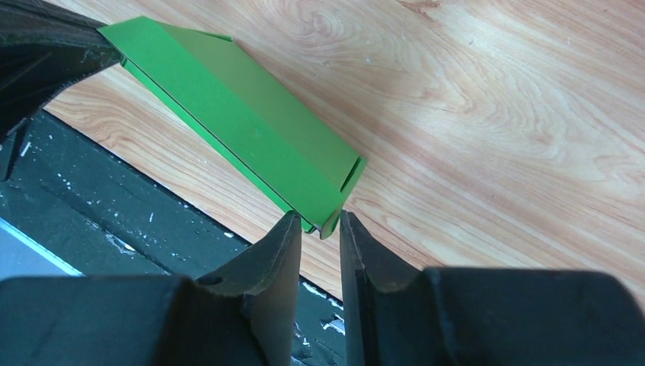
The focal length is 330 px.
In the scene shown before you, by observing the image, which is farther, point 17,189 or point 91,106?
point 17,189

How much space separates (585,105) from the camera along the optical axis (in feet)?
0.630

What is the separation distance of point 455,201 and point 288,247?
153 mm

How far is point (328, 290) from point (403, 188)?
9.8 centimetres

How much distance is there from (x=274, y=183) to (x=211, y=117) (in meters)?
0.038

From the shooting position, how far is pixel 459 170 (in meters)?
0.214

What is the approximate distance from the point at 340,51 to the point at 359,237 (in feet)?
0.490

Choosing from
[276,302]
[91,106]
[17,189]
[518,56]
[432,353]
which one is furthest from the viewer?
[17,189]

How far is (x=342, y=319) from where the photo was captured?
25.2cm

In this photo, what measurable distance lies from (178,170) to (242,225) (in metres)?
0.068

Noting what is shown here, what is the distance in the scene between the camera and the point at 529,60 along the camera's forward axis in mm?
194

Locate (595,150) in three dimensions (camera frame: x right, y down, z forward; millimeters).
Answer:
(163, -19, 195)

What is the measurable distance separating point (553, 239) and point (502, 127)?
0.080 metres

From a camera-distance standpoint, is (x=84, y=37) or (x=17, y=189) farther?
(x=17, y=189)

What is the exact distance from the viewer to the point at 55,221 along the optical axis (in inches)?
11.44

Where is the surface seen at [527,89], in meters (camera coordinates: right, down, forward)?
(0.123, -0.057, 0.197)

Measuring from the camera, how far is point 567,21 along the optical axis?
186mm

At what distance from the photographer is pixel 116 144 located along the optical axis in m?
0.268

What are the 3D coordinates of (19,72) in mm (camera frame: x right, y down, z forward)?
(-105, -38, 111)

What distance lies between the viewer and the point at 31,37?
0.103 metres

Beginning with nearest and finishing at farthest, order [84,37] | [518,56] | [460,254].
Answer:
[84,37]
[518,56]
[460,254]

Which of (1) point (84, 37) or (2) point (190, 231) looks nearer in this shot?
(1) point (84, 37)

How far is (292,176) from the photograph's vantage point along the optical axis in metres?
0.140
